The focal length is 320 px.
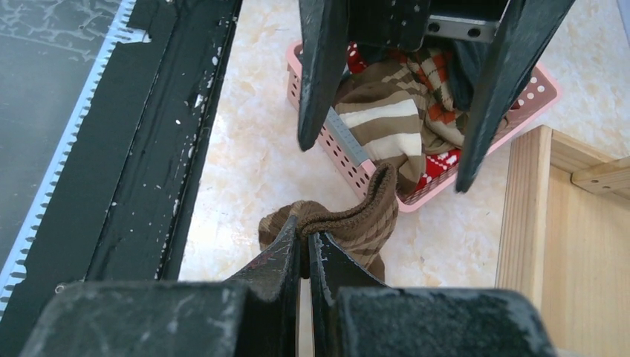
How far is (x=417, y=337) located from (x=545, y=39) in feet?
0.39

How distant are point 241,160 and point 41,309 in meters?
0.22

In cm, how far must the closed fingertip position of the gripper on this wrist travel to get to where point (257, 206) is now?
21.5

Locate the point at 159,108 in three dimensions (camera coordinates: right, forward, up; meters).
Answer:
(-0.177, 0.362, 0.081)

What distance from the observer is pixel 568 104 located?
51.5 cm

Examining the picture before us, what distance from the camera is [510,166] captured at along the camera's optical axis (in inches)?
17.47

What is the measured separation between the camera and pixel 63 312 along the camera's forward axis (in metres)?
0.03

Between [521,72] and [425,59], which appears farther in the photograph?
[425,59]

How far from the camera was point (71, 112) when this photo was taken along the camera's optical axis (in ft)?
1.10

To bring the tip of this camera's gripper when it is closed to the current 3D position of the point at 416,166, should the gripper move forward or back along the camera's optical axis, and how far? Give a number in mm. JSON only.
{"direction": "forward", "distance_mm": 160}

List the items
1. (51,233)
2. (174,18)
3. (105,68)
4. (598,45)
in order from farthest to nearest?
(598,45) → (174,18) → (105,68) → (51,233)

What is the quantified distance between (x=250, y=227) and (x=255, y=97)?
0.16 m

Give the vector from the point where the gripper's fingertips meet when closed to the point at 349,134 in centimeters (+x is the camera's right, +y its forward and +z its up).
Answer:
(3.7, 16.1, 6.5)

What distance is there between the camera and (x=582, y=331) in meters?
0.39

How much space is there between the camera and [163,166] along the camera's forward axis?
34.4 cm

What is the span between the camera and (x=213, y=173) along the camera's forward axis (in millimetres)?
356

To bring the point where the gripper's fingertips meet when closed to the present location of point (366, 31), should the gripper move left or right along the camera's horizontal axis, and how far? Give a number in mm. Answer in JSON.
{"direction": "right", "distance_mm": 32}

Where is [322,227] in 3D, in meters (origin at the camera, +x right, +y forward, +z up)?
(0.003, 0.128, -0.018)

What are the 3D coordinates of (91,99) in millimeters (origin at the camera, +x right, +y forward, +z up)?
(-243, 345, 88)

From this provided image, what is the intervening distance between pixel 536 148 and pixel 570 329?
0.22 metres

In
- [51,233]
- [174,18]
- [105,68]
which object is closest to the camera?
[51,233]

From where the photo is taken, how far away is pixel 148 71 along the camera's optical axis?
0.37 m

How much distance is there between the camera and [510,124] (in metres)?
0.41

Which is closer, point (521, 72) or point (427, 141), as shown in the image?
point (521, 72)

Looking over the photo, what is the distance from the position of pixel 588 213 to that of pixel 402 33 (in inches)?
17.99

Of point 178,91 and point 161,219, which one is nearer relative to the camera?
point 161,219

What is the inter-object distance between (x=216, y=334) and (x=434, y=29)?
181mm
